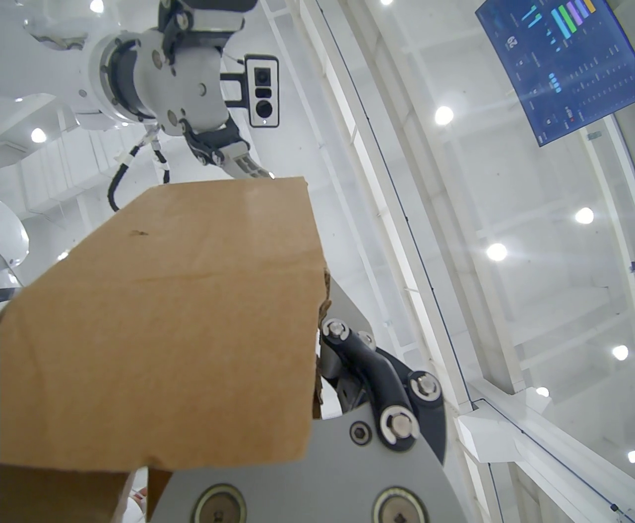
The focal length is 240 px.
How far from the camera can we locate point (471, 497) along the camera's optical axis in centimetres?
434.6

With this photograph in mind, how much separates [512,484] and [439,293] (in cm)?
396.0

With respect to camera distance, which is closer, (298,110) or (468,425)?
(468,425)

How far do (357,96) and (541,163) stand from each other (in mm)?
3318

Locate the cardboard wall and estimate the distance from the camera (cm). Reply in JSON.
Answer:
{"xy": [164, 323], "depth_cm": 5.0}

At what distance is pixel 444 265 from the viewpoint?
431.3 cm

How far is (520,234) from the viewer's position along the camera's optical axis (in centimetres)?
396.1

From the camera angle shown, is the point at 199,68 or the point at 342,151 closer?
the point at 199,68

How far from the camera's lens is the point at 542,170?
371.2 cm

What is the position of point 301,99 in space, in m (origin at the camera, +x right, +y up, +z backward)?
(-0.148, 3.538, -4.873)

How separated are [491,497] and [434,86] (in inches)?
296.31

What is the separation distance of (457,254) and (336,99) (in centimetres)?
368.9

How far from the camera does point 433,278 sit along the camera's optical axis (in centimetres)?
427.2

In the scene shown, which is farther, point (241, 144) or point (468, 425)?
point (468, 425)

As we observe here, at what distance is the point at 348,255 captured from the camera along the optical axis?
191.96 inches

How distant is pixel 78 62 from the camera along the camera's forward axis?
0.179 meters

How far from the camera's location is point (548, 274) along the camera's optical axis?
387.1cm

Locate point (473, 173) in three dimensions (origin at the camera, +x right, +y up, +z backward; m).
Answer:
(2.904, 1.659, -4.060)
